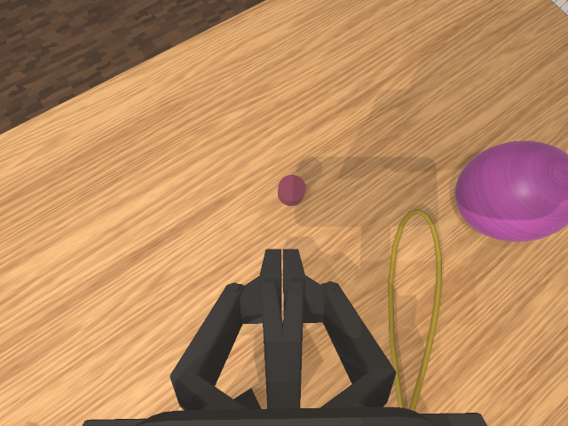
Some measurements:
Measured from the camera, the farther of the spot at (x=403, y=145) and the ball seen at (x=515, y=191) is the spot at (x=403, y=145).
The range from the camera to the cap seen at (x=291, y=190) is twenty centimetres.
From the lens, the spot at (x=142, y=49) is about one hundred eleven centimetres away.
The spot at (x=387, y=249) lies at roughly twenty-one centimetres from the camera.
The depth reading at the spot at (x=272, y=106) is twenty-three centimetres.
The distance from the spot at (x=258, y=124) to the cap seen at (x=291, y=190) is seven centimetres.
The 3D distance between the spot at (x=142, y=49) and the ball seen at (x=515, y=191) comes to one hundred thirty-four centimetres.
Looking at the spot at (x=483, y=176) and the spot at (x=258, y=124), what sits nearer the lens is the spot at (x=483, y=176).
